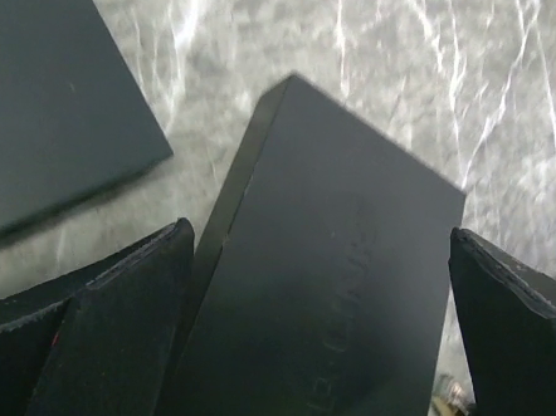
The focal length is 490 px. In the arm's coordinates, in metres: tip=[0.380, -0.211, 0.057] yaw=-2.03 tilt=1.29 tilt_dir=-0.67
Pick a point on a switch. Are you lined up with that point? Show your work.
Switch: at (316, 301)
Going straight down, the gripper lands at: (295, 243)
Gap right in the image ≈ 0.008 m
Gap up in the image ≈ -0.017 m
Image right, in the arm's axes = (cos(yaw), sin(yaw)) = (cos(-2.03), sin(-2.03)) = (-0.443, -0.896)
Image up, in the arm's axes = (-sin(yaw), cos(yaw)) = (0.896, -0.443)
Move = gap right * image right + gap up * image up = 0.008 * (-0.443, -0.896) + (-0.017) * (0.896, -0.443) = (-0.019, 0.000) m
New position = tip + move = (0.380, -0.211) + (-0.019, 0.000) = (0.361, -0.211) m
Length of the move = sqrt((-0.019)^2 + 0.000^2) = 0.019 m
Lined up (within 0.02 m)? 0.019 < 0.02, so yes
